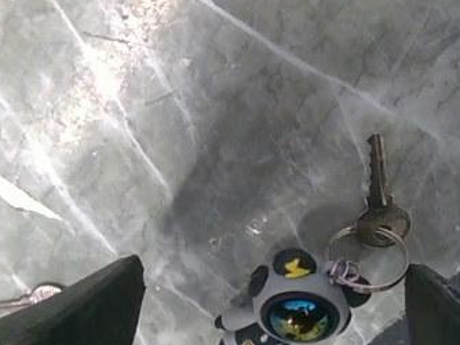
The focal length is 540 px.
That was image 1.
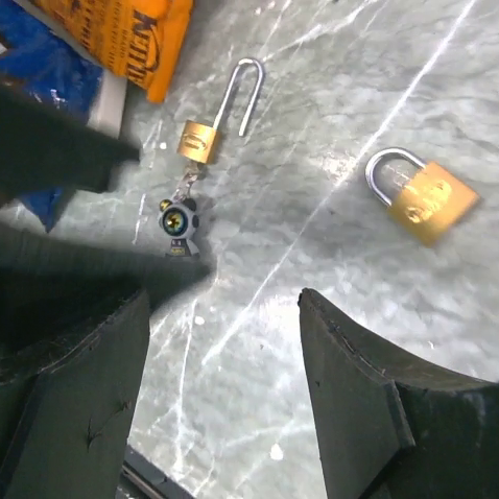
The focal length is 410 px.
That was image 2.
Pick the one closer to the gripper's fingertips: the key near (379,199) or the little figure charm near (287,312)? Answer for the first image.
The little figure charm.
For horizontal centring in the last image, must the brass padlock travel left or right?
Left.
